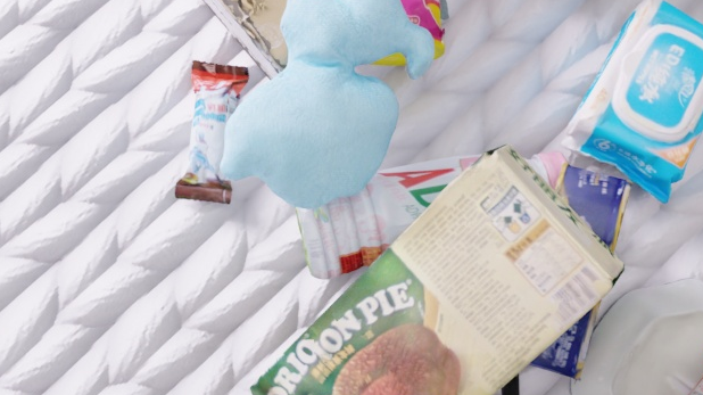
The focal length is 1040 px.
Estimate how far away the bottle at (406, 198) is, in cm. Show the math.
Edge pixels: (306, 258), (558, 153)
Real size ≈ 19.6 cm
Size in the image = √((558 − 306)² + (258 − 153)²) = 273 px
Distance = focal length × real size / size in the image = 1040 × 19.6 / 273 = 74.7 cm
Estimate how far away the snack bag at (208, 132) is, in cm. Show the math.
Edge pixels: (222, 64), (203, 201)
Real size ≈ 10.2 cm
Size in the image = √((222 − 203)² + (201 − 64)²) = 138 px
Distance = focal length × real size / size in the image = 1040 × 10.2 / 138 = 76.9 cm
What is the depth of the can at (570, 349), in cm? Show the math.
Edge pixels: (598, 172), (551, 372)
Real size ≈ 14.2 cm
Size in the image = √((598 − 551)² + (372 − 172)²) = 205 px
Distance = focal length × real size / size in the image = 1040 × 14.2 / 205 = 72.0 cm
